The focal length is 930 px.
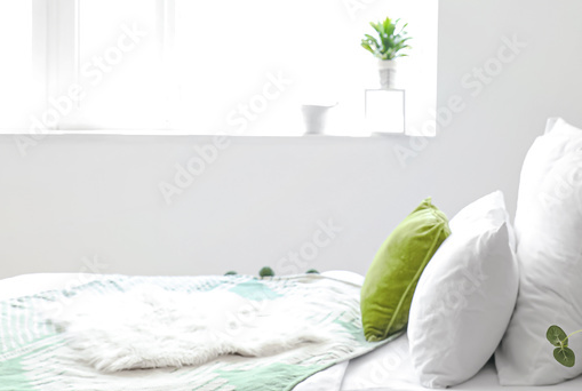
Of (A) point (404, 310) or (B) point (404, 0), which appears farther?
(B) point (404, 0)

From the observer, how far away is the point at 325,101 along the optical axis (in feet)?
13.6

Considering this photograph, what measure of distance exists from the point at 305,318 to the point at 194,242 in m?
1.58

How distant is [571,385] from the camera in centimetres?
206

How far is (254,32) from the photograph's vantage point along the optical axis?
4187 millimetres

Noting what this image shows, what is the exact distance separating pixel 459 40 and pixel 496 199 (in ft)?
4.57

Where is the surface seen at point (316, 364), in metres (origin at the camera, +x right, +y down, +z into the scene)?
(0.06, 0.39, 2.18)

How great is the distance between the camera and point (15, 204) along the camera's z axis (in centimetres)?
416

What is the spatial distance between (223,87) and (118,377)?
89.1 inches

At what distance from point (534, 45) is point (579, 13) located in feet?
0.73

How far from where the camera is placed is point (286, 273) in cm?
409

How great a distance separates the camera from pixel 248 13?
4.18 meters

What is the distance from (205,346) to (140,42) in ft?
7.38

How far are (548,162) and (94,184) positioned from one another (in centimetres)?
231

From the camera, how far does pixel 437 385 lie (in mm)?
2076

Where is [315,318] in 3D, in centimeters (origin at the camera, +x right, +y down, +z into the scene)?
(7, 34, 261)

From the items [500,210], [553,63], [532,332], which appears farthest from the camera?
[553,63]

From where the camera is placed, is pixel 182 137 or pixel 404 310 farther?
pixel 182 137

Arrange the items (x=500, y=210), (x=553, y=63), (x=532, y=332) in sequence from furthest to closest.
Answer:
(x=553, y=63) → (x=500, y=210) → (x=532, y=332)

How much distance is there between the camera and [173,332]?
2.40 meters

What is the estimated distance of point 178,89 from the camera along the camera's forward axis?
166 inches

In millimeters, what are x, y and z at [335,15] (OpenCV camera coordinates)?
(201, -811, 4132)

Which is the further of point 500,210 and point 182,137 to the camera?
point 182,137
